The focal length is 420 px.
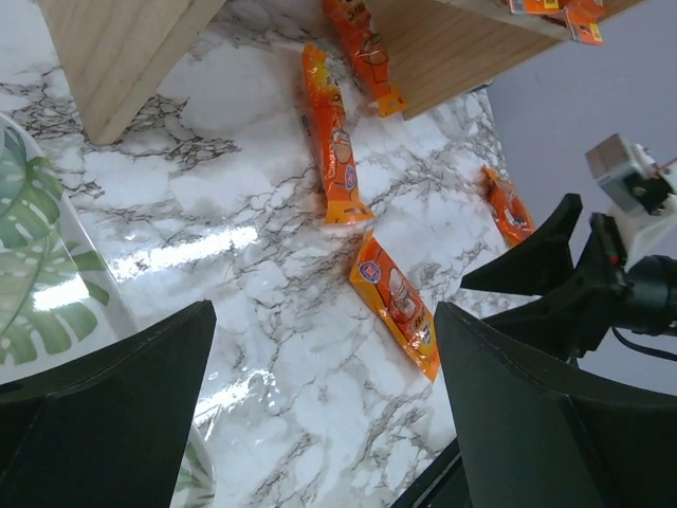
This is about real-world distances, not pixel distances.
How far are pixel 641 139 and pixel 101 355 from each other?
2.619 feet

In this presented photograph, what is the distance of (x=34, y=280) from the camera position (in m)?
0.244

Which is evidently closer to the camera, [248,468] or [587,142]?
[248,468]

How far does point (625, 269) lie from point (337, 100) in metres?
0.285

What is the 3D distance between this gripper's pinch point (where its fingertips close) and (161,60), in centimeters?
15.3

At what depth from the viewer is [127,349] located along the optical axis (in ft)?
0.319

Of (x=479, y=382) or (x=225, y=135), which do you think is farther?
(x=225, y=135)

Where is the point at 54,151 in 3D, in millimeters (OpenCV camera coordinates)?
(-187, -70, 267)

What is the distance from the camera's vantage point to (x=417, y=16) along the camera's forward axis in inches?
19.32

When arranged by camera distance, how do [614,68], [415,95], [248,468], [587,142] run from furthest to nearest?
[587,142], [614,68], [415,95], [248,468]

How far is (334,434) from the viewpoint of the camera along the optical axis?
38.6cm

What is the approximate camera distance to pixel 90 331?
0.854 ft

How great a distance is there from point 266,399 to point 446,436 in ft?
0.881

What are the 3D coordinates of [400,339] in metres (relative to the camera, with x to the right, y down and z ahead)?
(0.064, 0.086, 0.446)

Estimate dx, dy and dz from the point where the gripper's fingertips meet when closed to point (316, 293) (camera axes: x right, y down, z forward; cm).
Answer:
(-1.7, 1.4, 25.1)

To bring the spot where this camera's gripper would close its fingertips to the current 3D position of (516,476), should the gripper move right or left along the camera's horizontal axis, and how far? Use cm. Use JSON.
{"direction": "right", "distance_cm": 4.2}

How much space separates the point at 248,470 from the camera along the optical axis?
32.2 cm

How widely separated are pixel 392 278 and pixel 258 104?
8.63 inches

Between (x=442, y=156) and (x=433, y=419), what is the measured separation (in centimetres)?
36.1

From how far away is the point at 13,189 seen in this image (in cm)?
24.5

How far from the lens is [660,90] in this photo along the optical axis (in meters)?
0.622

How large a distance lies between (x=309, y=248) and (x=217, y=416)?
170mm

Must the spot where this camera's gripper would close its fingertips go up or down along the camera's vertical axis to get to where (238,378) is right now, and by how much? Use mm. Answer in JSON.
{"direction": "down", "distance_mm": 76}

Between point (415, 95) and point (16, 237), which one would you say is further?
point (415, 95)

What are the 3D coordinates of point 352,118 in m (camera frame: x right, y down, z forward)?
(0.013, -0.163, 0.479)

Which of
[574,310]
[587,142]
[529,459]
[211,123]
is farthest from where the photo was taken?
[587,142]

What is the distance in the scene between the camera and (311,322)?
389 millimetres
